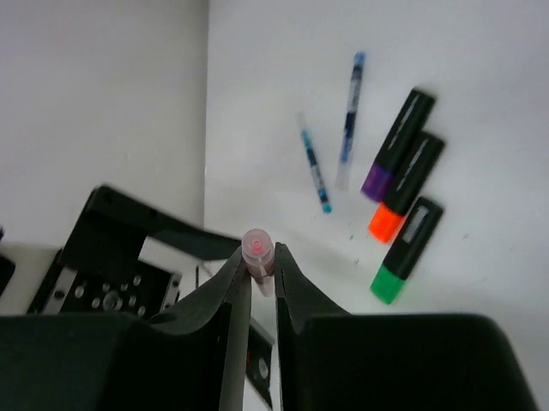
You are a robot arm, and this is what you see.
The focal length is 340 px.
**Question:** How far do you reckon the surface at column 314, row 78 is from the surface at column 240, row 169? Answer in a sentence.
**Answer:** They're about 258 mm apart.

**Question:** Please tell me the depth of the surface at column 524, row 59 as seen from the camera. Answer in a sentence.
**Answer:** I'd say 217 mm.

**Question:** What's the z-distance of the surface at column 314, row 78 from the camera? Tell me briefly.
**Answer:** 419 mm.

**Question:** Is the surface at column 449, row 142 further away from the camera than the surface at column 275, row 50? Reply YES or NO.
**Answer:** NO

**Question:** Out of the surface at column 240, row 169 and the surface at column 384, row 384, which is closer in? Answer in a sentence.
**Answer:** The surface at column 384, row 384 sits closer.

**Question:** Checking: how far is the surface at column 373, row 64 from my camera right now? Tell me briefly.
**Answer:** About 332 mm from the camera.

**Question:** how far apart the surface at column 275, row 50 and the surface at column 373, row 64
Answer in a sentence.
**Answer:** I get 215 mm.

